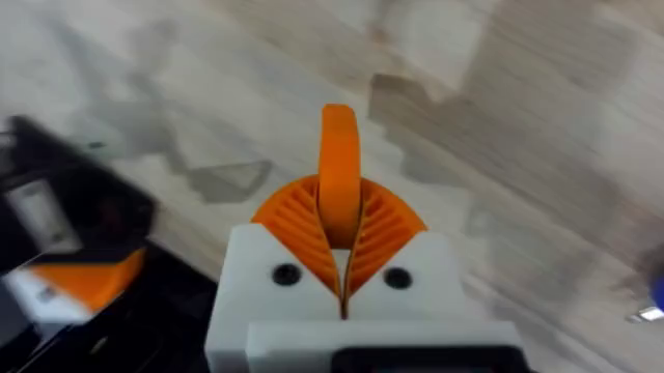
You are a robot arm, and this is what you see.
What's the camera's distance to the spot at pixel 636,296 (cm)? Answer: Approximately 31.1 centimeters.
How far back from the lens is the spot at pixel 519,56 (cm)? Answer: About 26.7 centimeters.
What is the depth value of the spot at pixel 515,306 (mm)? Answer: 350 millimeters or so.
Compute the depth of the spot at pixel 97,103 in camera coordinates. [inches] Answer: 15.9 inches or so.
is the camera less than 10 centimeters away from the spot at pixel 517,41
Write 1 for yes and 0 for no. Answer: 0
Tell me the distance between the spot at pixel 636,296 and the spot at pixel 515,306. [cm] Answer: Straight line: 9.3 centimeters.
